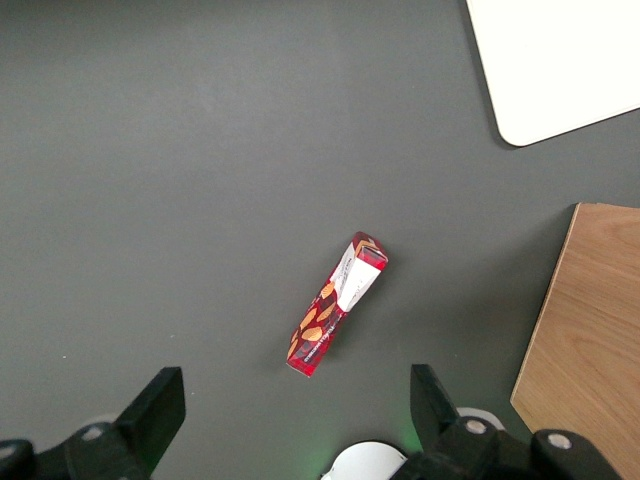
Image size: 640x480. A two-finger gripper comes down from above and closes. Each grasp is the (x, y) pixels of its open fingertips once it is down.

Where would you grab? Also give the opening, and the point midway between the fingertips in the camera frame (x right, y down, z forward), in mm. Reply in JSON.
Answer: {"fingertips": [[332, 270], [360, 308]], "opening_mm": 70, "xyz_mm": [34, 63, 554]}

